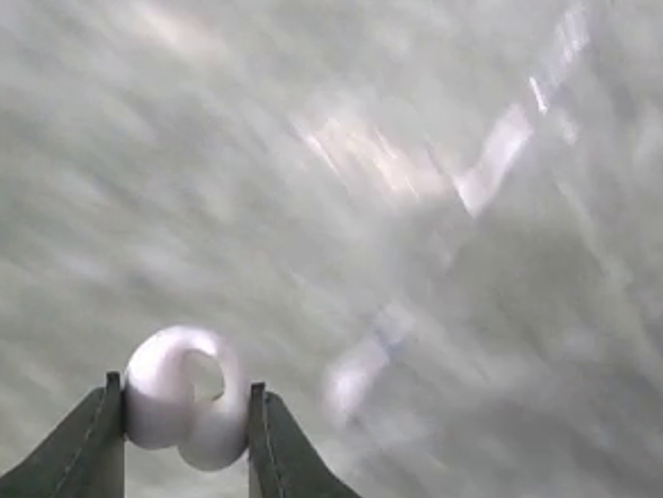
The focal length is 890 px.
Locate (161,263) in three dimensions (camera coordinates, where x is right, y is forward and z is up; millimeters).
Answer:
(-46, 238, -4)

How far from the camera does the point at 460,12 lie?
0.20 meters

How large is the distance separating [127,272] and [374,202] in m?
0.08

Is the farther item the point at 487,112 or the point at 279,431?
the point at 487,112

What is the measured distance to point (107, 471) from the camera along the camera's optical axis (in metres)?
0.12

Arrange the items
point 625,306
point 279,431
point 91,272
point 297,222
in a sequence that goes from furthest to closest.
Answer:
point 91,272, point 297,222, point 625,306, point 279,431

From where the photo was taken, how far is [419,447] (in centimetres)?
21.8

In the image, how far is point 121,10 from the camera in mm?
227

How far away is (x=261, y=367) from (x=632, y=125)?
0.345 feet

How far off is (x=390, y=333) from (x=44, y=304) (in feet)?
0.35

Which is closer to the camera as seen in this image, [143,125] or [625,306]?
[625,306]

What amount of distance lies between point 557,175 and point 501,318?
0.110ft

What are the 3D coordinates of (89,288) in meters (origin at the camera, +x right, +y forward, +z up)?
(-0.069, 0.249, -0.011)

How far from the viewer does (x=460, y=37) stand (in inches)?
7.70

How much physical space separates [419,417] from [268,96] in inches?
3.35

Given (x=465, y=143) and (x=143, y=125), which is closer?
(x=465, y=143)

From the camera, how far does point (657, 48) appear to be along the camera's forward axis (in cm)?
18.2

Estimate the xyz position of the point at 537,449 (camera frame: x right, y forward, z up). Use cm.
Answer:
(4.6, 20.6, -4.5)

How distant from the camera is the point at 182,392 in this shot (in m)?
0.15

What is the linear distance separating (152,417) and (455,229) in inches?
3.48

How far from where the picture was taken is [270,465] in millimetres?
105

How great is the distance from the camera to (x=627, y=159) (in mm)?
187

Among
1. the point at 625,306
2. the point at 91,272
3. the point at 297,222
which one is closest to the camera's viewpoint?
the point at 625,306
